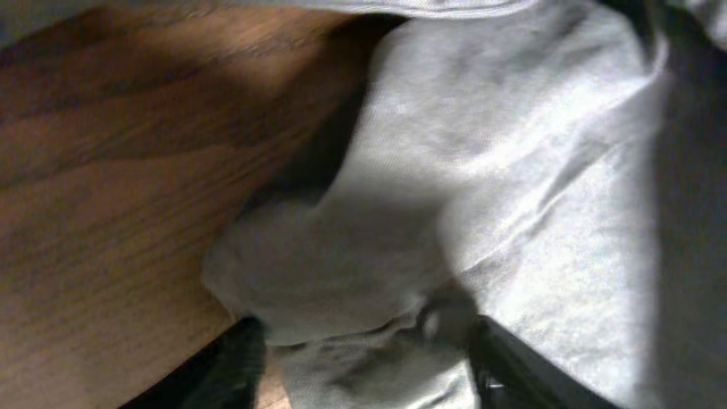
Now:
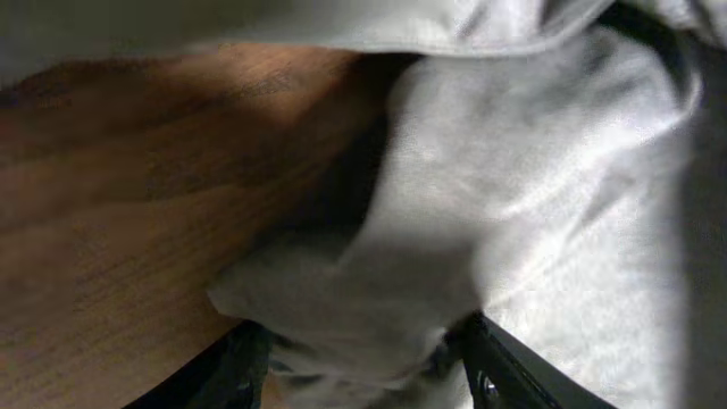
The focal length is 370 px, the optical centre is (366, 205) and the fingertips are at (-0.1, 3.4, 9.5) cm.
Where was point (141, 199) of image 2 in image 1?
[138, 157]
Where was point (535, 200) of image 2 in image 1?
[506, 156]
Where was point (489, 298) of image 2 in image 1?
[466, 254]
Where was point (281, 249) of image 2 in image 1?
[271, 205]
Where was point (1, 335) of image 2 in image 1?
[9, 282]
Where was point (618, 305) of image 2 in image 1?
[593, 268]
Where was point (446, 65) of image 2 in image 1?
[426, 28]
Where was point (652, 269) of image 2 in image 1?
[625, 234]
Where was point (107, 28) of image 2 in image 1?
out of view
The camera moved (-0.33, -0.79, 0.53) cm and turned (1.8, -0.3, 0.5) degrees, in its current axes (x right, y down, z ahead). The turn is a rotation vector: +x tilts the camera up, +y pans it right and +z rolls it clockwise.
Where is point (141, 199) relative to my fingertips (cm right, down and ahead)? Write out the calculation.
Match in image 1: (138, 157)
Lens distortion: small
Corrected for the turn = (138, 157) rotated by (-1.8, 0.3, -0.5) degrees = (141, 171)
Parallax in y = 171 − 199 = -28 px
Pixels from centre = 171 − 205 = -34 px
Depth = (focal length × move down − pixels from centre × move ahead) / parallax = (370 × (-0.79) − (-34) × 0.53) / (-28) = (-292.3 − (-18.02)) / (-28) = -274.28 / (-28) = 9.8 cm
Right of the camera = (x − centre x) × depth / focal length = (141 − 366) × 9.8 / 370 = -6.0 cm
Down from the camera = (y − centre y) × depth / focal length = (199 − 205) × 9.8 / 370 = -0.2 cm
Offset = (right, down, depth) − fingertips = (-6.0, -0.2, 9.8) − (-0.1, 3.4, 9.5) = (-5.9, -3.6, 0.3) cm
Would closing now pinch that exact spot? no
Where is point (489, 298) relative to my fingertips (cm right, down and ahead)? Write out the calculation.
Match in image 1: (466, 254)
Lens distortion: small
Corrected for the turn = (466, 254) rotated by (-1.8, 0.3, -0.5) degrees = (469, 265)
Parallax in y = 265 − 298 = -33 px
Pixels from centre = 265 − 205 = 60 px
Depth = (focal length × move down − pixels from centre × move ahead) / parallax = (370 × (-0.79) − 60 × 0.53) / (-33) = (-292.3 − 31.8) / (-33) = -324.1 / (-33) = 9.8 cm
Right of the camera = (x − centre x) × depth / focal length = (489 − 366) × 9.8 / 370 = 3.3 cm
Down from the camera = (y − centre y) × depth / focal length = (298 − 205) × 9.8 / 370 = 2.5 cm
Offset = (right, down, depth) − fingertips = (3.3, 2.5, 9.8) − (-0.1, 3.4, 9.5) = (3.4, -0.9, 0.3) cm
Would closing now pinch that exact spot? maybe
